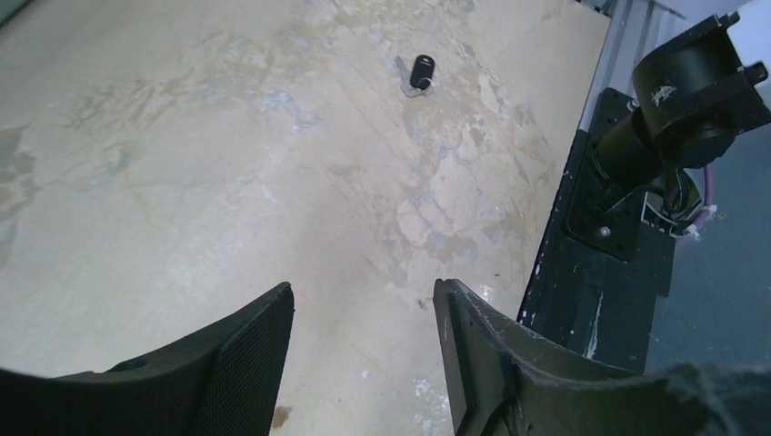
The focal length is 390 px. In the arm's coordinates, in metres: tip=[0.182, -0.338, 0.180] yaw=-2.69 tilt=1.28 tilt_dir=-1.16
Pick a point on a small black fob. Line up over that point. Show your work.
Small black fob: pixel (421, 74)
Spot straight below the gripper: (346, 343)
Offset right in the picture ≈ 0.063 m
Offset up in the picture ≈ 0.267 m
Picture right, in the arm's axes = (cos(yaw), sin(yaw)) = (cos(-2.69), sin(-2.69)) = (-0.900, -0.436)
Picture up, in the arm's axes = (-sin(yaw), cos(yaw)) = (0.436, -0.900)
Move = offset right * picture right + offset up * picture up = 0.063 * (-0.900, -0.436) + 0.267 * (0.436, -0.900) = (0.060, -0.268) m
Target = tip + move = (0.182, -0.338) + (0.060, -0.268) = (0.242, -0.606) m
Length of the move = sqrt(0.060^2 + (-0.268)^2) = 0.275 m
Lined up to begin with (within 0.02 m)? 0.275 >= 0.02, so no
